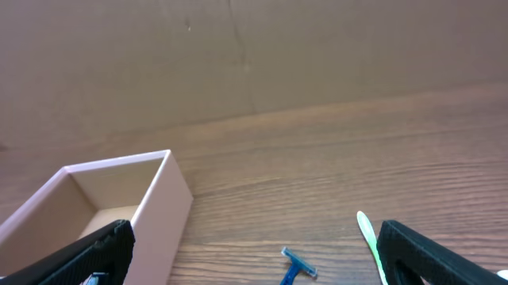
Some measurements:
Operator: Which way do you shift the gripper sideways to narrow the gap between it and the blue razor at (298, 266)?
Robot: Right
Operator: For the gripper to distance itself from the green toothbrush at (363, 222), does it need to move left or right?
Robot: Left
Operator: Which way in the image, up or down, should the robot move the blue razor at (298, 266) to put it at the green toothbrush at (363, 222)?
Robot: Up
